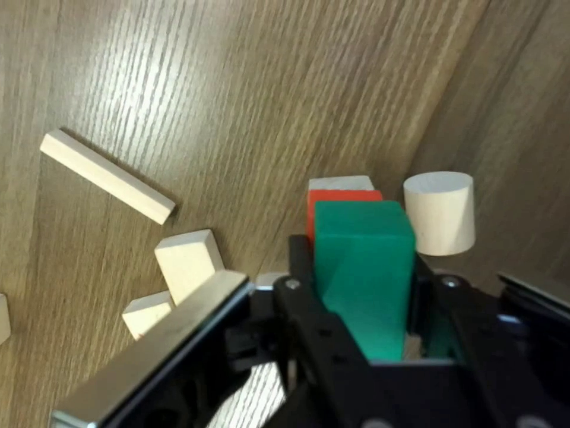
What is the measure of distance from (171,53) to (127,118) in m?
0.040

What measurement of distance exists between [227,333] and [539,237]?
186mm

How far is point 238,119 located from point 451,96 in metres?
0.100

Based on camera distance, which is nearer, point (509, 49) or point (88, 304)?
point (509, 49)

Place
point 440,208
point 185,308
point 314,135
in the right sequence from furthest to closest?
point 314,135, point 440,208, point 185,308

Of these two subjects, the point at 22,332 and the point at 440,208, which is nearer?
the point at 440,208

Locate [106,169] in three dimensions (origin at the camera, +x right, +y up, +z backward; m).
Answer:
(-0.090, 0.022, -0.218)

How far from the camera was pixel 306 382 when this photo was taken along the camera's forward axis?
0.293 ft

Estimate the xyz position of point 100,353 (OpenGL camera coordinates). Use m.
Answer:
(-0.118, -0.089, -0.277)

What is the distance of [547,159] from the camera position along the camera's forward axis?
209mm

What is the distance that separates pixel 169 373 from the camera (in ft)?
0.292

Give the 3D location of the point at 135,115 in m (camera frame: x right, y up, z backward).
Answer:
(-0.074, 0.049, -0.215)

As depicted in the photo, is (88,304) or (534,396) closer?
(534,396)

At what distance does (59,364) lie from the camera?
0.929ft

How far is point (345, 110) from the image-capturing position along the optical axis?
0.207 m

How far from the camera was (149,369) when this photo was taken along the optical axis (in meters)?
0.090

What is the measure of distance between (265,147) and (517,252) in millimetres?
142

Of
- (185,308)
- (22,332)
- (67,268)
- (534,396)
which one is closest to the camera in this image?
(534,396)

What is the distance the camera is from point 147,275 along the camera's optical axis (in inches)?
9.88

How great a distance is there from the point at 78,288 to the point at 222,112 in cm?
14.0

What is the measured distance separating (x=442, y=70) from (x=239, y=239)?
130 millimetres

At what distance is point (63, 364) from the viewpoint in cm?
28.3

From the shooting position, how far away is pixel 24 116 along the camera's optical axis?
0.219m
